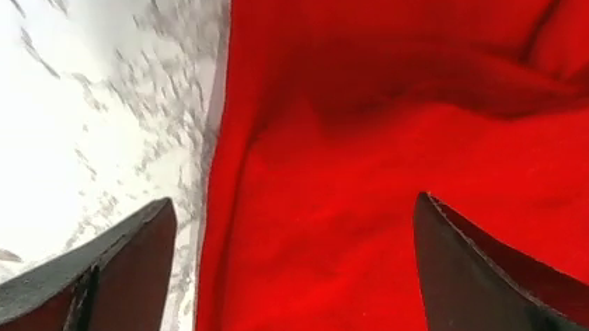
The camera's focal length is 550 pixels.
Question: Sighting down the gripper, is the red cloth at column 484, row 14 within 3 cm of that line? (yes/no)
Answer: No

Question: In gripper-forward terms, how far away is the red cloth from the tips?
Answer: 7.3 cm

